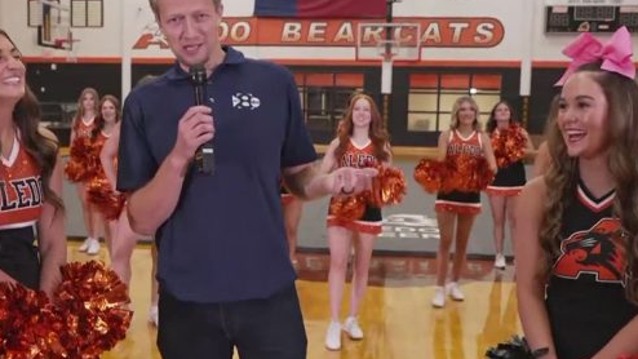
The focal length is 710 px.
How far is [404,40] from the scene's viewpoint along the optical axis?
17.2 metres

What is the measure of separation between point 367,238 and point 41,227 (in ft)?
9.27

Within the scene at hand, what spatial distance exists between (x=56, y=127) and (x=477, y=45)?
1110 centimetres

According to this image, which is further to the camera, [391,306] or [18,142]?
[391,306]

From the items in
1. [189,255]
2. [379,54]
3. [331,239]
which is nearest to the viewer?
[189,255]

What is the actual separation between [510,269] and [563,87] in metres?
4.76

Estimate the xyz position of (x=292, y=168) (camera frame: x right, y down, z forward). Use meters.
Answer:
(-0.08, -0.03, 2.01)

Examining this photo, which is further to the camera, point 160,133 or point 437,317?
point 437,317

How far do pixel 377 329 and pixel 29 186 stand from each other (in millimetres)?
3181

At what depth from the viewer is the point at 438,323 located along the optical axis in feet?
15.9

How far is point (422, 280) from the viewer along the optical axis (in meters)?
6.00

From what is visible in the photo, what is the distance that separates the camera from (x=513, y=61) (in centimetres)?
1804

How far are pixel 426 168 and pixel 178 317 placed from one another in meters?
3.85

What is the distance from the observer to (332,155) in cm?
465

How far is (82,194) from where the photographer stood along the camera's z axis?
691cm

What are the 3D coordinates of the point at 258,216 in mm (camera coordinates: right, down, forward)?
(-149, 91, 1741)

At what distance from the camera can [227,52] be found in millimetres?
1827

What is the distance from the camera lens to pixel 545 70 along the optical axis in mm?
18046

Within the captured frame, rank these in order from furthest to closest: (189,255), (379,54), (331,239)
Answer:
(379,54), (331,239), (189,255)

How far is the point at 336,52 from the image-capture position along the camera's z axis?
18.7 metres

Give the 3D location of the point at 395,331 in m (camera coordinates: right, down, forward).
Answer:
(0.50, 1.00, 4.68)

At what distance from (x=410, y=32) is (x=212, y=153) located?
1677 cm

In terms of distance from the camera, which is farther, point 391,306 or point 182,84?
point 391,306
